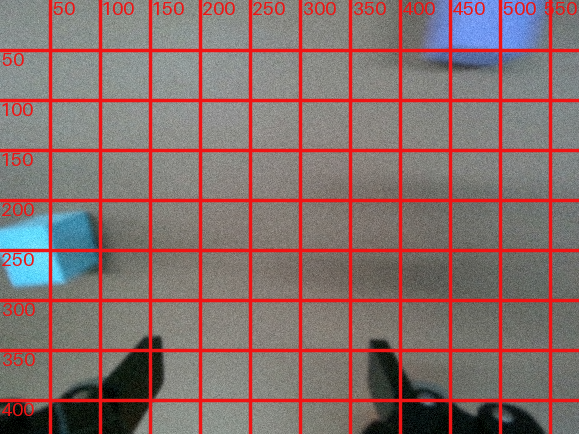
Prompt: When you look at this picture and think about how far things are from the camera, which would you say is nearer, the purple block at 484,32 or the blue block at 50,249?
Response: The purple block.

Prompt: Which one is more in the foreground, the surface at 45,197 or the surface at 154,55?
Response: The surface at 154,55.

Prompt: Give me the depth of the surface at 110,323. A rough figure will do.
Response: ~43 centimetres.

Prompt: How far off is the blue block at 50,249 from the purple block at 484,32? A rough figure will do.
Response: ~43 centimetres.

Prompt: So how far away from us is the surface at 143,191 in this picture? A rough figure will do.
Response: ~38 centimetres.

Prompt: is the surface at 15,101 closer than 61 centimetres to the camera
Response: Yes.

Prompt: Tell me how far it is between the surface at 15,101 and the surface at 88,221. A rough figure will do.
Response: ~14 centimetres.

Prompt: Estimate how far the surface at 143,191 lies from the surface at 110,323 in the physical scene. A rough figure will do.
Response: ~18 centimetres.

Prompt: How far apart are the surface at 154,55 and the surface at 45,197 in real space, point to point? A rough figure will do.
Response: ~20 centimetres.

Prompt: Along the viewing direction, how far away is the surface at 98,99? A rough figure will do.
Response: ~35 centimetres.

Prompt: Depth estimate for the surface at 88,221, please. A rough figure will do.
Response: ~39 centimetres.

